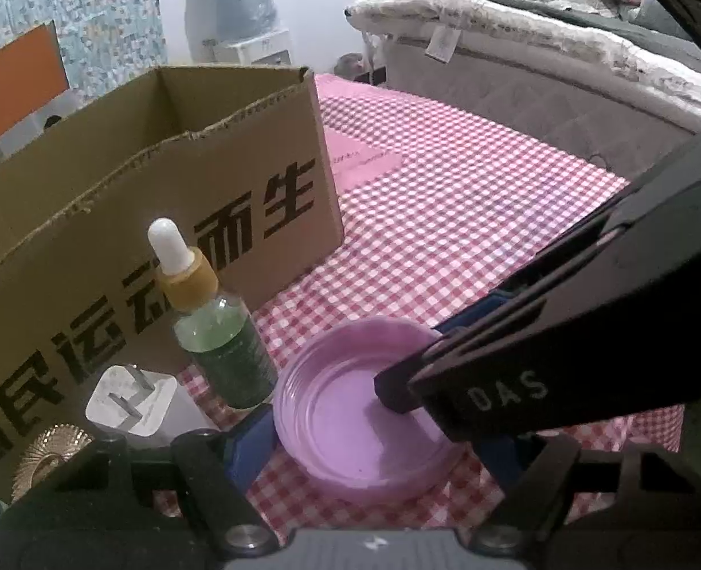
<question>What distance separates the gold disc at (x=50, y=448) from the camera?
A) 5.5 inches B) 10.0 inches</question>
<answer>A</answer>
<question>What distance separates the white plug at (x=133, y=408) from the camera?
A) 3.0 inches B) 5.7 inches C) 1.6 inches D) 10.9 inches</question>
<answer>B</answer>
<question>What distance separates the purple round lid at (x=365, y=420) from the camera?
A) 4.0 inches B) 5.8 inches</question>
<answer>B</answer>
<question>What distance separates the cardboard box at (x=142, y=196) from the camera?
A) 13.4 inches B) 6.2 inches C) 2.8 inches</question>
<answer>B</answer>
<question>What distance separates the bed at (x=543, y=47) from the camera?
A) 28.8 inches B) 19.0 inches</question>
<answer>B</answer>
<question>What distance separates point (x=346, y=31) from the camera?
A) 149.8 inches B) 78.3 inches</question>
<answer>B</answer>
<question>Of the two, point (x=230, y=152) and point (x=517, y=382), which is closest to the camera?
A) point (x=230, y=152) B) point (x=517, y=382)</question>
<answer>B</answer>
<question>Camera distance of the green dropper bottle at (x=219, y=336)?
A) 3.7 inches B) 6.3 inches C) 10.7 inches D) 18.2 inches</question>
<answer>B</answer>
